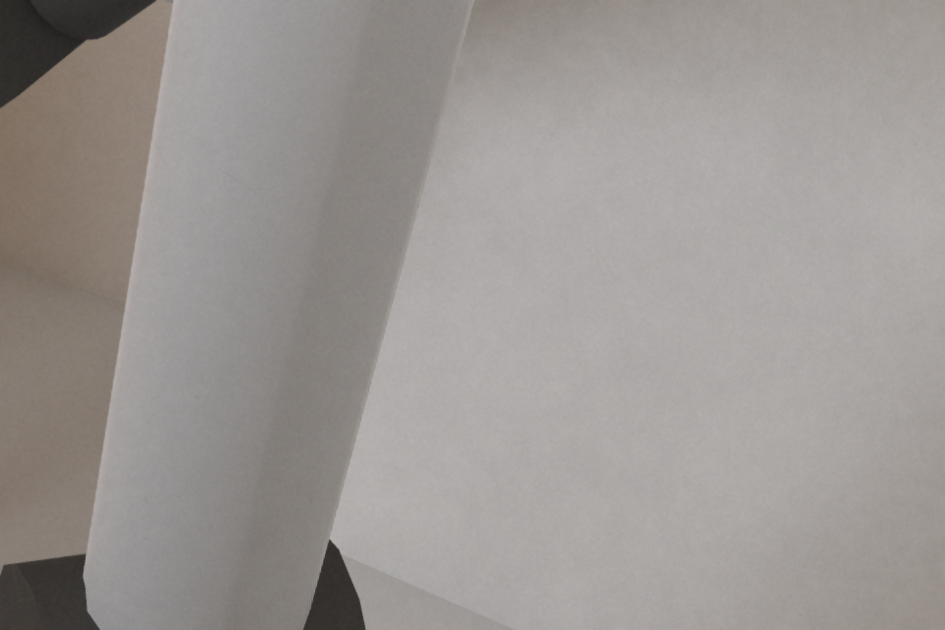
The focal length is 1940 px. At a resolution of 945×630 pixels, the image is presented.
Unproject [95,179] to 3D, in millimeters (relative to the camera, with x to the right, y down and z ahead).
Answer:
(-768, -276, 3960)

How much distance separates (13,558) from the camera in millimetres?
2850

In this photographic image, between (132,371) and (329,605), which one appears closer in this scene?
(132,371)

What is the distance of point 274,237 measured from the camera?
37.3 centimetres

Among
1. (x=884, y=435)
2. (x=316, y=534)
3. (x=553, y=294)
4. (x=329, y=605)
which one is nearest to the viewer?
(x=316, y=534)

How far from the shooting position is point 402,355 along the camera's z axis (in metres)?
0.777

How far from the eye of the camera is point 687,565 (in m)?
0.708

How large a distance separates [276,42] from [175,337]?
7.6cm

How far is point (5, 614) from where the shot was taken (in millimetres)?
493

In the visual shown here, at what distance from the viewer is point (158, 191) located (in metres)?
0.383

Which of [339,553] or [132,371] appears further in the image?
[339,553]

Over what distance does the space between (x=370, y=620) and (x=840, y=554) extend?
199 millimetres

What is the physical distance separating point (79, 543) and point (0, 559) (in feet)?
0.403

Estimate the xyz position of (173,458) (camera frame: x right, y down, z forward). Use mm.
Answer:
(-64, 30, 413)

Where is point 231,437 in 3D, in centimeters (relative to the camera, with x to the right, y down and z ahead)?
(-5.0, 2.6, 40.6)

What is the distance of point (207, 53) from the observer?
356 mm

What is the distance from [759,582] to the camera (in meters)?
0.689

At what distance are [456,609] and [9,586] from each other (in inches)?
12.58

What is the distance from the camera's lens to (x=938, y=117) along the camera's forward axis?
609mm

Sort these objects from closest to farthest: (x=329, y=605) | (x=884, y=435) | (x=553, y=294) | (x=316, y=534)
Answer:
(x=316, y=534) < (x=329, y=605) < (x=884, y=435) < (x=553, y=294)

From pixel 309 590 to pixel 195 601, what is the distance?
31mm

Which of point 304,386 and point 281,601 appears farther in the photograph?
point 281,601

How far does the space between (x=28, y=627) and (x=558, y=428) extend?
30.0cm
